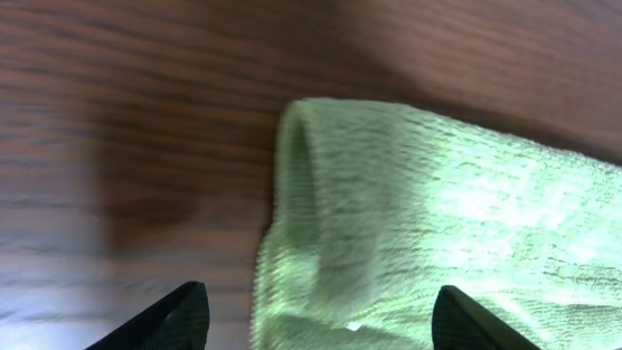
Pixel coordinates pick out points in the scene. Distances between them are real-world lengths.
I'm wondering how far the point at x=312, y=202 is from the point at x=194, y=211.
4.0 centimeters
How far is the point at x=194, y=211 from where the picture was taken?
12.2 centimeters
I'd like the distance from the camera to the point at x=267, y=229.
13.3 centimeters
What distance separates the point at x=291, y=50 from the camera?
13.2 centimeters
